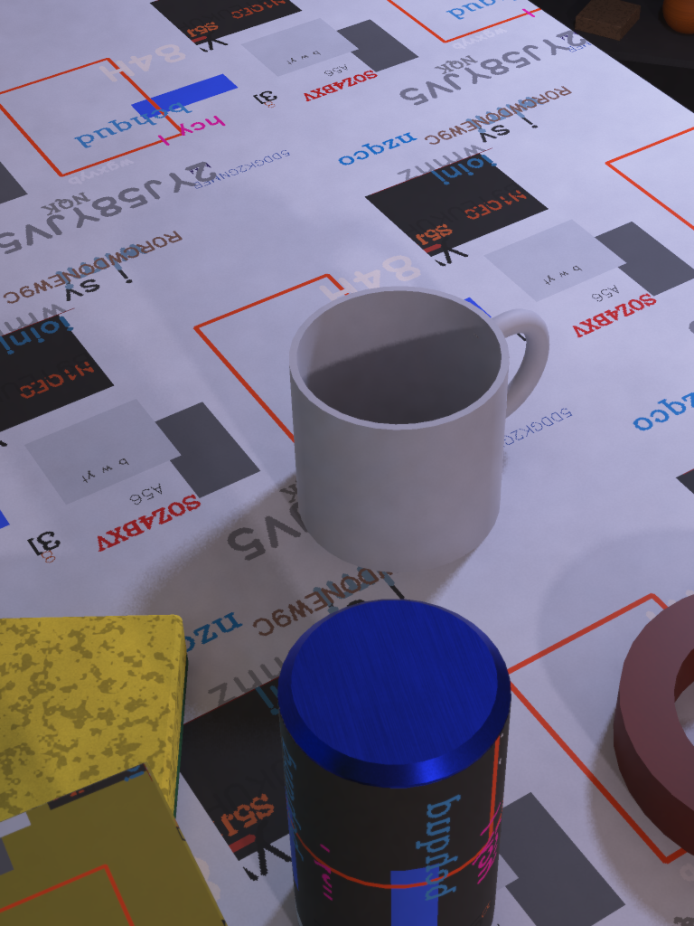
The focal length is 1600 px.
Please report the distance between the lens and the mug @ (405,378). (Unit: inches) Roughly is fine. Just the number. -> 27
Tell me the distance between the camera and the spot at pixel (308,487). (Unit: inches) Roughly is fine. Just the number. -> 25
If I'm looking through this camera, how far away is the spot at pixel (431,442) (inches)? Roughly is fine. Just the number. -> 23
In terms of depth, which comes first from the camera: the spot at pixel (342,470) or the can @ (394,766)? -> can @ (394,766)
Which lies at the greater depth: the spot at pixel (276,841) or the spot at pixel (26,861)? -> spot at pixel (276,841)
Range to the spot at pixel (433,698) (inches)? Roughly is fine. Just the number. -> 17
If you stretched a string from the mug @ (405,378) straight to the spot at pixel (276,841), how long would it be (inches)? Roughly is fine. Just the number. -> 8
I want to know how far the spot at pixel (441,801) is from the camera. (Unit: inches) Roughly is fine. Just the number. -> 17
